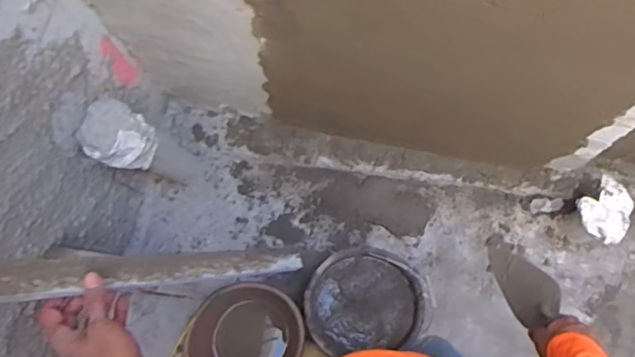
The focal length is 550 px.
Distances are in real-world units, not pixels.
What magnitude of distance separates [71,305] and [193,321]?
0.672 meters

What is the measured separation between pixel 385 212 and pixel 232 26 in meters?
0.710

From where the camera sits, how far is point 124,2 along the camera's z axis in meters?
1.038

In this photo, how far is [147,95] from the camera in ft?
4.630

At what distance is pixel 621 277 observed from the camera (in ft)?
4.768

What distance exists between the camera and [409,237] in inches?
59.26

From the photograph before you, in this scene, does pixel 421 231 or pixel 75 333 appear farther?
pixel 421 231

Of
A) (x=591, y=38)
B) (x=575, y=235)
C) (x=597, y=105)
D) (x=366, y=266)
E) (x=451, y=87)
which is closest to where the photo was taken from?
(x=591, y=38)

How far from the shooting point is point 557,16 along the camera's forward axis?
0.789 m

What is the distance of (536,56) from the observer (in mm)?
963

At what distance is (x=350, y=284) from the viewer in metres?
1.324

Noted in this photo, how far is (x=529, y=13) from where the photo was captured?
800mm

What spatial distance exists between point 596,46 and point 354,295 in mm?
769

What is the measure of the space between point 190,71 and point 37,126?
42.0 cm

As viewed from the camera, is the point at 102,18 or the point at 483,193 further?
the point at 483,193

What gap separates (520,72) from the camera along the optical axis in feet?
3.430

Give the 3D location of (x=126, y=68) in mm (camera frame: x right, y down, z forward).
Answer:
(-416, -241, 1233)

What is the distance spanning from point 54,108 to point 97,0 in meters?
0.213

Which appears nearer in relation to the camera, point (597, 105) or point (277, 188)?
point (597, 105)

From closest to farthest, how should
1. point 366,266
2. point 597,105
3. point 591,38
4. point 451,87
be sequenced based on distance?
point 591,38 < point 597,105 < point 451,87 < point 366,266

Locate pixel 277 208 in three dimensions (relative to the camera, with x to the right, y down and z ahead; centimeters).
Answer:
(-10.9, 8.4, 154.1)

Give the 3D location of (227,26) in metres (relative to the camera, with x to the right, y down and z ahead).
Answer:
(-0.169, -0.290, 1.058)

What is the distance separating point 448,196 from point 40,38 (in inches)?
41.17
